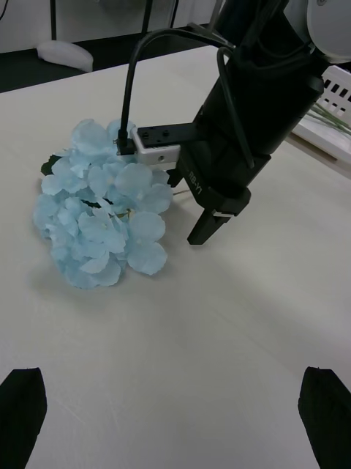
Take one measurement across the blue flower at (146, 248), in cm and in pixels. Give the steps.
Real size: about 6.3 cm
Opposite edges: (145, 273), (149, 212)
Size in pixels = sqrt((149 - 145)^2 + (273 - 212)^2) = 61 px
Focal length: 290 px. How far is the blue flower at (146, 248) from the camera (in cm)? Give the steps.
Distance from the camera = focal length * real size / size in pixels = 290 * 6.3 / 61 = 30.0 cm
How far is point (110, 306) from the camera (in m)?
0.291
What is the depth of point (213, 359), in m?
0.287
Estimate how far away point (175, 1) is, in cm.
290.4
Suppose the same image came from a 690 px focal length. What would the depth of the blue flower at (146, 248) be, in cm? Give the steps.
Distance from the camera = focal length * real size / size in pixels = 690 * 6.3 / 61 = 71.3 cm
